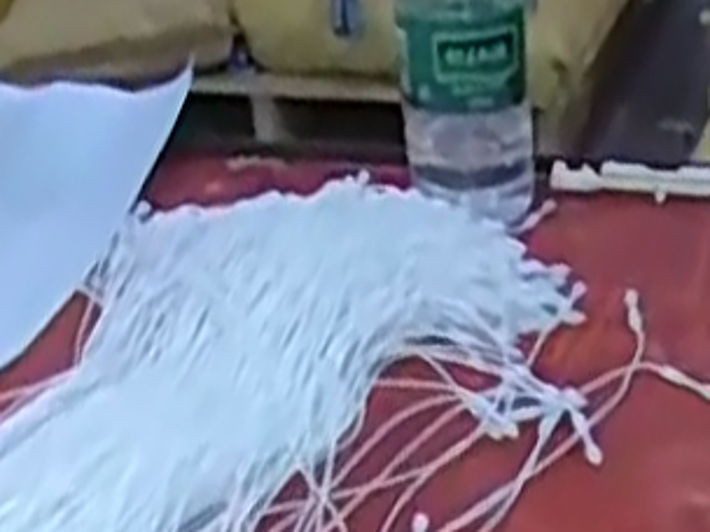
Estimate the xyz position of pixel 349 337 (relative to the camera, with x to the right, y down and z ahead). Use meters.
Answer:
(-0.002, 0.031, 0.676)

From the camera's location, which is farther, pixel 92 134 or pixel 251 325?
pixel 92 134

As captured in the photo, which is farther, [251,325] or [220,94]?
[220,94]

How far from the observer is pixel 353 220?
0.750 meters

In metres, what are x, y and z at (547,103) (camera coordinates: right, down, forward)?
(0.304, -0.256, 2.453)

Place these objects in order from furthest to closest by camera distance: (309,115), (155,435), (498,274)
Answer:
1. (309,115)
2. (498,274)
3. (155,435)

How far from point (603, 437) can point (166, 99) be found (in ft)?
1.356

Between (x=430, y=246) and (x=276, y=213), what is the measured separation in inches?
3.40

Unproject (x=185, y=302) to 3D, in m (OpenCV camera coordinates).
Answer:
(-0.075, 0.016, 0.701)

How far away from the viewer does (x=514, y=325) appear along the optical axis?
0.676 meters

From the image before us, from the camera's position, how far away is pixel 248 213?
0.770 meters

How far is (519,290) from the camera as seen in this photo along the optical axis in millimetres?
701

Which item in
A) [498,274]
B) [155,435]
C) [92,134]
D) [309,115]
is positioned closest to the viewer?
[155,435]

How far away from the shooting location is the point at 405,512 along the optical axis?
22.28 inches

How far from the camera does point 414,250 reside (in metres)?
0.719

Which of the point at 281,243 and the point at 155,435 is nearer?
the point at 155,435

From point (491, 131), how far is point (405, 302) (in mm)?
147

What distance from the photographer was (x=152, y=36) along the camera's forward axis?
283.7cm

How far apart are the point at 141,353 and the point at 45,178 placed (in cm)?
25.0

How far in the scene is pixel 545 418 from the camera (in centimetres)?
61.8

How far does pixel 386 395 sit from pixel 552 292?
104 millimetres

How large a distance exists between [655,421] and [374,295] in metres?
0.147

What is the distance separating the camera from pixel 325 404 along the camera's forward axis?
0.640 m
